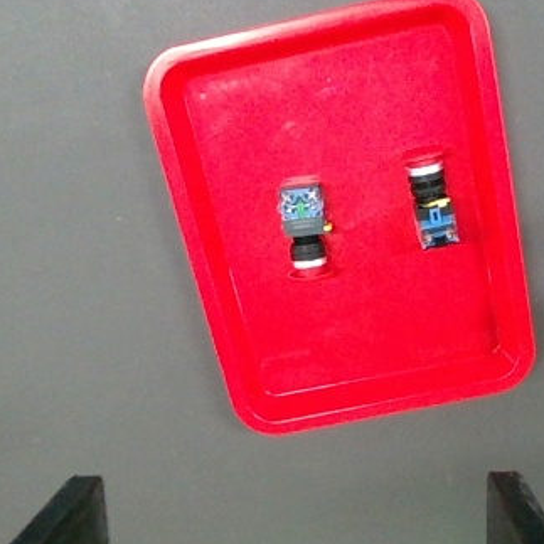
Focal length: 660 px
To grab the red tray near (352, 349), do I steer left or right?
Right, I think.
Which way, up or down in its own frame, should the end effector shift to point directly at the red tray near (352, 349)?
Move the gripper down.
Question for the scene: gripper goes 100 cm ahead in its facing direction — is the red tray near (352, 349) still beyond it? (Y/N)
N.
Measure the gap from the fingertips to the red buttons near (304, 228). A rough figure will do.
Close to 36 cm.
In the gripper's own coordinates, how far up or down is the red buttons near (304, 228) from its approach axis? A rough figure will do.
Move the gripper 6 cm up.
